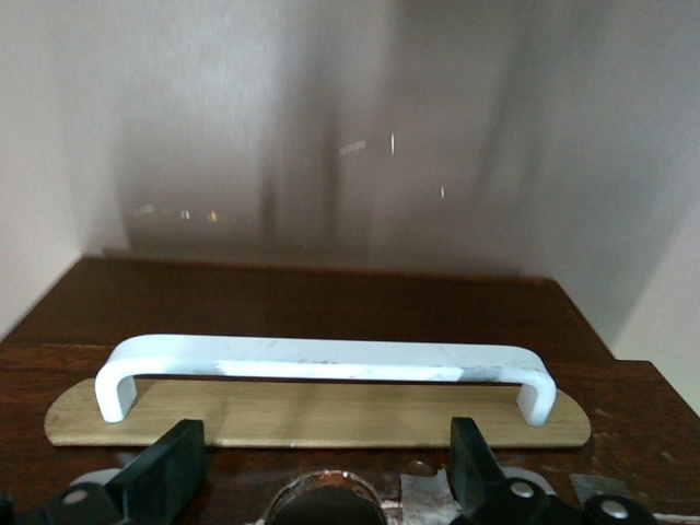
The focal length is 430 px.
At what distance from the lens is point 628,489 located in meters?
0.16

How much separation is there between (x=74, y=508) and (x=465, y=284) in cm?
25.3

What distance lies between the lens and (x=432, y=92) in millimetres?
243

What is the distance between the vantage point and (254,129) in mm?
250

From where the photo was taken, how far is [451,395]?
0.610 feet

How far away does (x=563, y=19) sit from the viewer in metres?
0.23

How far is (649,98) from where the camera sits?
0.25 meters

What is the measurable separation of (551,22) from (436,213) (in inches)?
4.87

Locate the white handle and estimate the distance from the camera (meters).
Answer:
(325,359), 0.151 meters

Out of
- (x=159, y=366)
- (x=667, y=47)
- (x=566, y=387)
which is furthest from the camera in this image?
(x=667, y=47)

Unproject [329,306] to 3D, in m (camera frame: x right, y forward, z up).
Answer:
(-0.015, 0.265, -0.025)

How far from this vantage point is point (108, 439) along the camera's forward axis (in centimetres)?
15.9

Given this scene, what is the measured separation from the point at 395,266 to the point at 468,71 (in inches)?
5.28

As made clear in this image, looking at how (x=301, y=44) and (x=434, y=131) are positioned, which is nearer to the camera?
(x=301, y=44)

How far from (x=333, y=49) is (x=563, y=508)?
22.6 cm

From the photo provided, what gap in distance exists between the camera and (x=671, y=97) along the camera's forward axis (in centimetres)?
25.0

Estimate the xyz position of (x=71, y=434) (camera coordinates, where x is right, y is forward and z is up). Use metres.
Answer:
(-0.107, 0.159, -0.064)

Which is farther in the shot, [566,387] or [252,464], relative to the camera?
[566,387]
